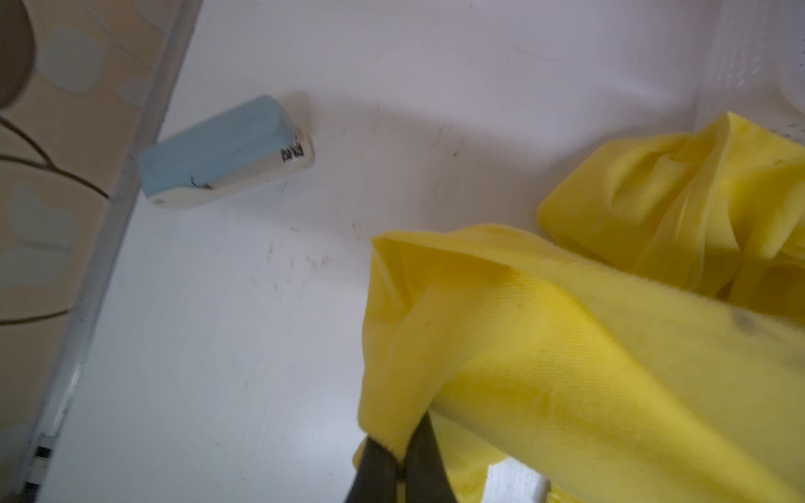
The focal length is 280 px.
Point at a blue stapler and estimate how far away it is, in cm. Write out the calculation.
Location: (247, 147)
Edge pixels: (141, 186), (296, 127)
Size in pixels = √((296 - 141)² + (186 - 127)²) = 166 px
True size ≈ 14.2 cm
Distance from the camera = focal length × true size / size in pixels = 280 × 14.2 / 166 = 24.0 cm
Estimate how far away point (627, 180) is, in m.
0.243
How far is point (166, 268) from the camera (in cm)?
27.7
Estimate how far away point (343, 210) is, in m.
0.287
